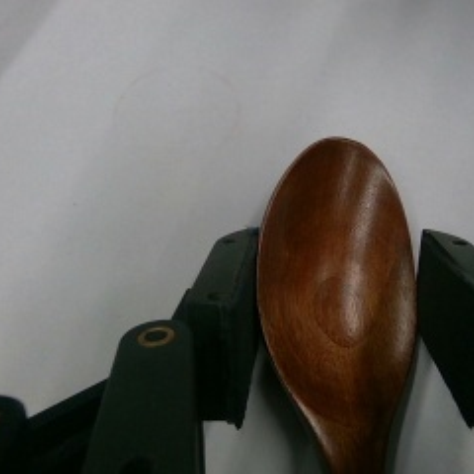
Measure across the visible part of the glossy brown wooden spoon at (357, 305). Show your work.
Real size ≈ 3.1 cm
Edge pixels: (260, 309), (414, 303)
Apparent size = √((414 − 260)² + (309 − 303)²) = 154 px
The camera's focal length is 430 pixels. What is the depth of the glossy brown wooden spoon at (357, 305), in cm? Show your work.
Depth = focal length × real size / apparent size = 430 × 3.1 / 154 = 8.7 cm
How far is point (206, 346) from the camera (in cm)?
6.8
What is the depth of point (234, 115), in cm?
13.5
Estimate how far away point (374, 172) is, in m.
0.10
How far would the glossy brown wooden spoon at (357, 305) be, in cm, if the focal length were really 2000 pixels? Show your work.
Depth = focal length × real size / apparent size = 2000 × 3.1 / 154 = 40.3 cm
